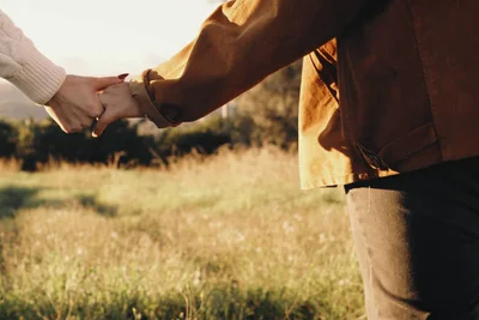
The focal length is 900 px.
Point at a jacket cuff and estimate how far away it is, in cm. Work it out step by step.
Position in the image: (149, 102)
Edge pixels: (134, 78), (164, 127)
Size in pixels = √((164 - 134)² + (127 - 78)²) = 57 px
Real size ≈ 12.0 cm
Depth = focal length × real size / size in pixels = 900 × 12.0 / 57 = 189.5 cm
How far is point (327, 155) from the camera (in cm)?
166.9
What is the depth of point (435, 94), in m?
1.515
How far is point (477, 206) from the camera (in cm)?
151.9
